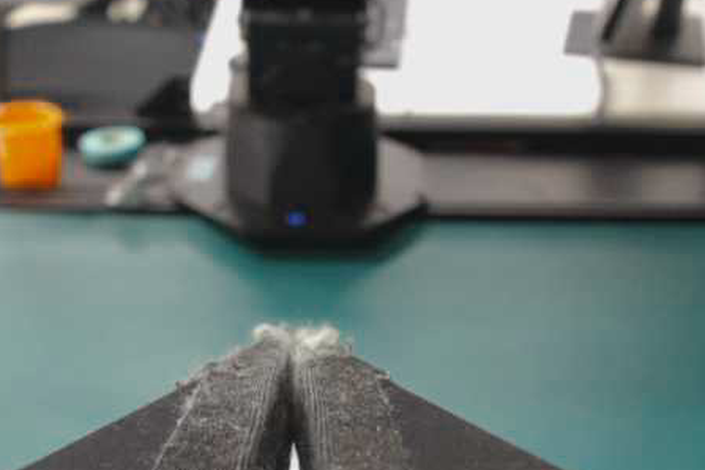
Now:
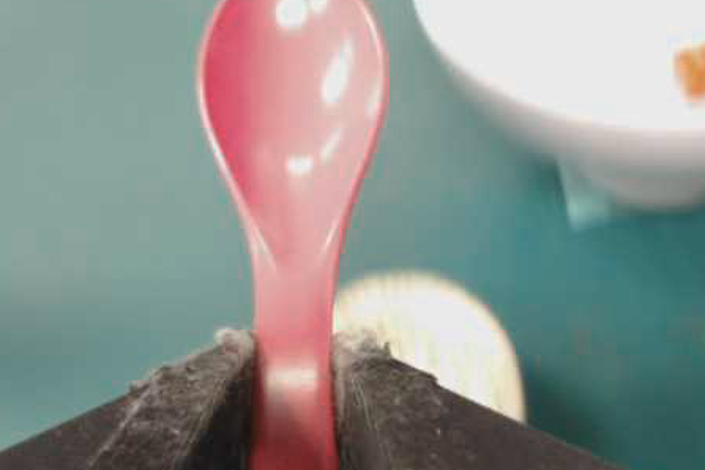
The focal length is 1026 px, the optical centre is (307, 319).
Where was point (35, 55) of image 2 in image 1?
out of view
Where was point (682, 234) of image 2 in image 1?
out of view
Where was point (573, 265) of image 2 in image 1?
out of view
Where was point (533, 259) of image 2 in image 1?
out of view
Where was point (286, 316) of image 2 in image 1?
out of view
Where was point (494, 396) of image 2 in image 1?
out of view
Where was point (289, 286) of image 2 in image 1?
out of view
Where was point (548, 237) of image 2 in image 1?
out of view
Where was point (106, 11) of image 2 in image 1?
out of view
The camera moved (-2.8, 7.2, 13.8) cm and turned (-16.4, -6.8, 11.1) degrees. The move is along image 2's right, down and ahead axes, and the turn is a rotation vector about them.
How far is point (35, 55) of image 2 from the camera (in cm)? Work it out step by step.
In image 1: out of view, so can't triangulate
Depth ~ 44.3 cm
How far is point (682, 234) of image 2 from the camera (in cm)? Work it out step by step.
In image 1: out of view, so can't triangulate
Depth ~ 30.7 cm
